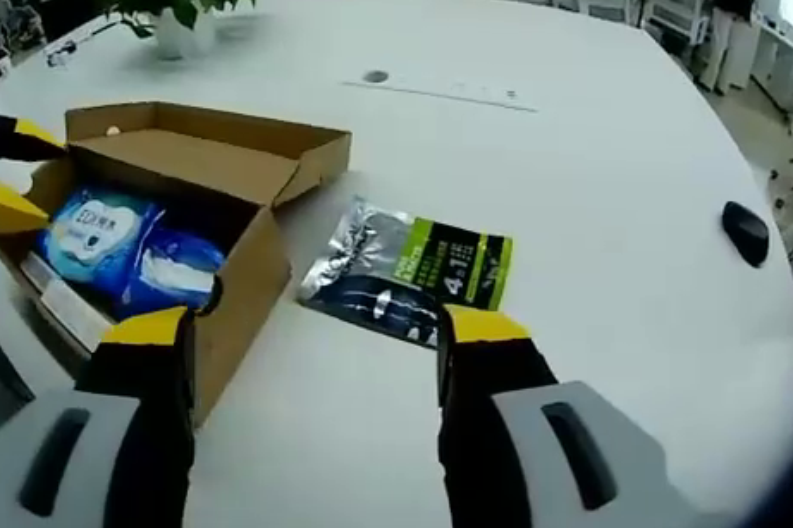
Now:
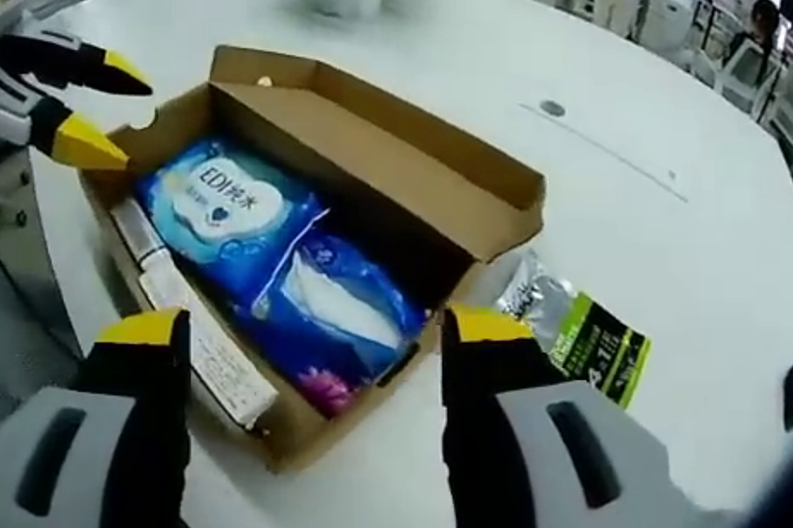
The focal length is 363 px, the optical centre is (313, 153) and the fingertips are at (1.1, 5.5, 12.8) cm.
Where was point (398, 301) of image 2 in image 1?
[218, 258]
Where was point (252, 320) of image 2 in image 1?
[123, 307]
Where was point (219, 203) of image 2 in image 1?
[92, 233]
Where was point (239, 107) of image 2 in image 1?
[95, 156]
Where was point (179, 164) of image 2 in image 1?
[61, 215]
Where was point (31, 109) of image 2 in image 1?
out of view
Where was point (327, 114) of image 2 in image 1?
[164, 141]
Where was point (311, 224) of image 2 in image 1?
[153, 225]
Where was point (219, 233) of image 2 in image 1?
[94, 254]
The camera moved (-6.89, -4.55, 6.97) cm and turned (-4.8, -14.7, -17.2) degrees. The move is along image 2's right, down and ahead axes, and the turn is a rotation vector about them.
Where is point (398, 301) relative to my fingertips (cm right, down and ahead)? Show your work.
Same point in image 1: (218, 258)
Lens distortion: too large to triangulate
Depth by eye ≈ 20.0 cm
Right of the camera ≈ 5.1 cm
Down from the camera ≈ 8.9 cm
Offset = (right, down, depth) - fingertips = (5.1, 8.9, 20.0) - (1.1, 5.5, 12.8) = (4.0, 3.4, 7.2) cm
Would closing now pinch that exact spot? no
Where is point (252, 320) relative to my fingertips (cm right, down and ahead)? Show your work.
Same point in image 1: (123, 307)
Lens distortion: large, but it mostly cancels out here
Without the rotation = (123, 307) rotated by (4.8, 14.7, 17.2) degrees = (204, 217)
Disparity in y = 217 - 320 = -103 px
Pixels from centre = 217 - 153 = 64 px
Depth = (focal length × move down - pixels from centre × move ahead) / disparity = (363 × (-4.55) - 64 × 6.97) / (-103) = (-1651.65 - 446.08) / (-103) = -2097.73 / (-103) = 20.4 cm
Right of the camera ≈ -3.8 cm
Down from the camera ≈ 10.3 cm
Offset = (right, down, depth) - fingertips = (-3.8, 10.3, 20.4) - (1.1, 5.5, 12.8) = (-4.9, 4.8, 7.6) cm
Would closing now pinch that exact spot? no
